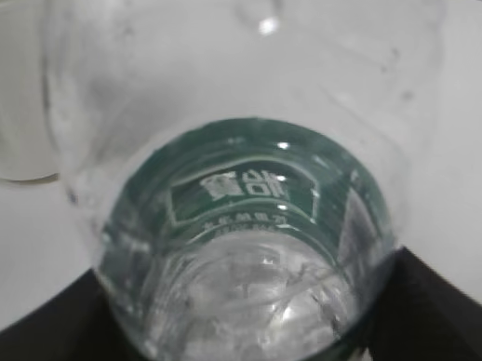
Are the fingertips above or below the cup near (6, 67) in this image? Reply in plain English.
The fingertips appear below the cup near (6, 67) in the image.
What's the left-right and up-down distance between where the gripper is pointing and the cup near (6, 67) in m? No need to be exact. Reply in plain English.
The move is 0.09 m left and 0.04 m up.
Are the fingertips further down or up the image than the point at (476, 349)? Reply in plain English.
In the image, the fingertips appear further up.
